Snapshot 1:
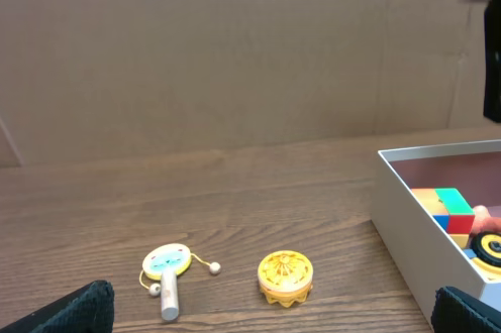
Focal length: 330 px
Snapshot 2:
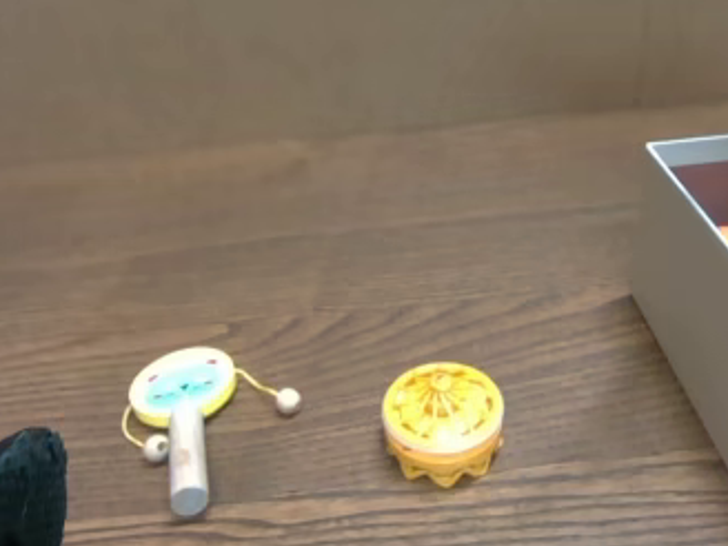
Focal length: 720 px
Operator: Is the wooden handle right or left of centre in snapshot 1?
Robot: left
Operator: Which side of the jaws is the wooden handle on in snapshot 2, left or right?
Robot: left
